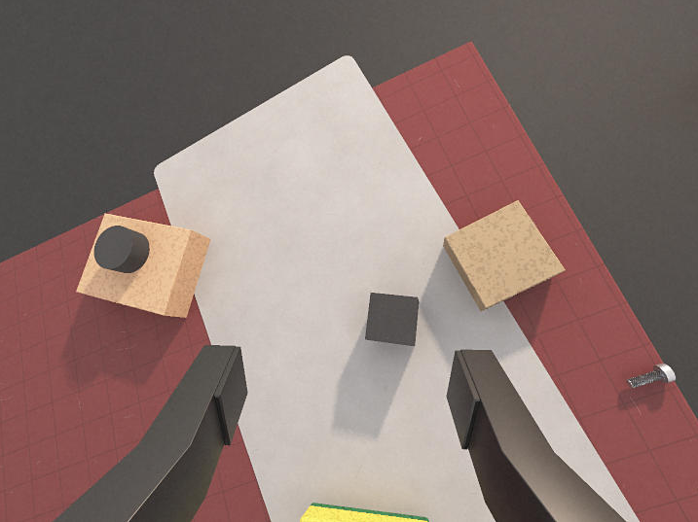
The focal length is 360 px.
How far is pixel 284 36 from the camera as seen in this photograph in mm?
1675

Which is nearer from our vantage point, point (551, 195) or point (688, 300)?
point (551, 195)

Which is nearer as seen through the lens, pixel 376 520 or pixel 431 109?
pixel 376 520

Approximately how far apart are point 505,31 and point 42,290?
1.717 m

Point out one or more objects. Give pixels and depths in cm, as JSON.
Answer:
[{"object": "box", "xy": [501, 256], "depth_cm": 32.5}, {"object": "block", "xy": [392, 319], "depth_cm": 32.3}, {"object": "bolt", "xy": [653, 376], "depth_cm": 30.0}, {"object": "cap", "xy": [121, 250], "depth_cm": 37.9}]

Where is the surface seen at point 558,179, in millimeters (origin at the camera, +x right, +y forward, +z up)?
(746, 1268, 292)

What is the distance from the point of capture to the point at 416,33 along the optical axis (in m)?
1.525

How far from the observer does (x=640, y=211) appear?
1189 mm

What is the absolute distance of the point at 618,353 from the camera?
318mm

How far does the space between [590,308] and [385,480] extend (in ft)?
0.820

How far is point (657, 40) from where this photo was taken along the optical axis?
4.266ft

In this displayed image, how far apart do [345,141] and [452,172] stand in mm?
131

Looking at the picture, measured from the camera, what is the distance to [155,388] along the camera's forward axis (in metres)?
0.407

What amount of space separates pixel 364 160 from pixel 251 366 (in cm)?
26.4

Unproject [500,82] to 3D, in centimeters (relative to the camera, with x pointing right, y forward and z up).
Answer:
(59.6, 139.5, 70.3)

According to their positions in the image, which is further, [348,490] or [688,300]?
[688,300]

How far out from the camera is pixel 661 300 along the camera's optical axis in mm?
1121

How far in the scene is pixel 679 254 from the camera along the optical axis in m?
1.138
